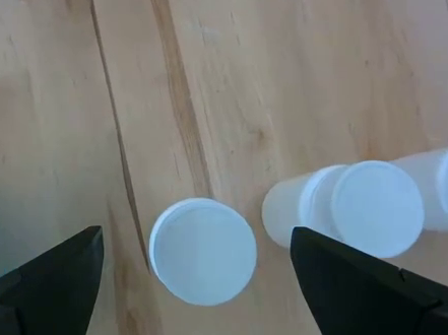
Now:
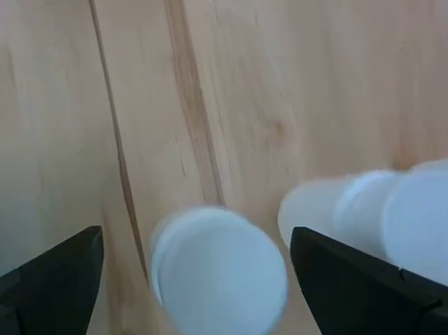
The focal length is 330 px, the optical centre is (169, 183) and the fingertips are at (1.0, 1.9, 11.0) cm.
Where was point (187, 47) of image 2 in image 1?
[179, 65]
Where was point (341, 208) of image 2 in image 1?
[305, 198]
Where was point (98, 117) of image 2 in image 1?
[103, 127]
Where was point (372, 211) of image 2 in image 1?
[325, 197]
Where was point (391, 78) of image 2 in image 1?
[358, 88]
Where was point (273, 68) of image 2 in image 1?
[254, 82]
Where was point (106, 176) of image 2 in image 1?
[110, 175]
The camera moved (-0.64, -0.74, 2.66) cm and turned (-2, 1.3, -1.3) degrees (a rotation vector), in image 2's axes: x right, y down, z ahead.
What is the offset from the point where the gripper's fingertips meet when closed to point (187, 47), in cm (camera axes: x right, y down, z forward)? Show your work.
Match in image 1: (179, 65)
Lens distortion: small
Without the rotation = (179, 65) rotated by (2, -1.3, 1.3) degrees = (174, 52)
Parallax in x = 174 - 187 = -13 px
Pixels from centre = 174 - 169 = 5 px
Depth = (focal length * move right - pixels from centre * move ahead) / parallax = (330 * (-0.64) - 5 * 2.66) / (-13) = (-211.2 - 13.3) / (-13) = -224.5 / (-13) = 17.3 cm
Right of the camera = (x - centre x) * depth / focal length = (187 - 169) * 17.3 / 330 = 0.9 cm
Down from the camera = (y - centre y) * depth / focal length = (47 - 183) * 17.3 / 330 = -7.1 cm
From the fingertips = (right, down, depth) - fingertips = (0.9, -7.1, 17.3) - (1.0, 1.9, 11.0) = (-0.1, -9.0, 6.3) cm
Between the fingers? no
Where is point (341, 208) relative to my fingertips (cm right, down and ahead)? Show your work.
Match in image 1: (305, 198)
Lens distortion: small
Without the rotation = (305, 198) rotated by (2, -1.3, 1.3) degrees = (296, 189)
Parallax in x = 296 - 341 = -45 px
Pixels from centre = 296 - 169 = 127 px
Depth = (focal length * move right - pixels from centre * move ahead) / parallax = (330 * (-0.64) - 127 * 2.66) / (-45) = (-211.2 - 337.82) / (-45) = -549.02 / (-45) = 12.2 cm
Right of the camera = (x - centre x) * depth / focal length = (341 - 169) * 12.2 / 330 = 6.4 cm
Down from the camera = (y - centre y) * depth / focal length = (208 - 183) * 12.2 / 330 = 0.9 cm
From the fingertips = (right, down, depth) - fingertips = (6.4, 0.9, 12.2) - (1.0, 1.9, 11.0) = (5.4, -1.0, 1.2) cm
Between the fingers? no
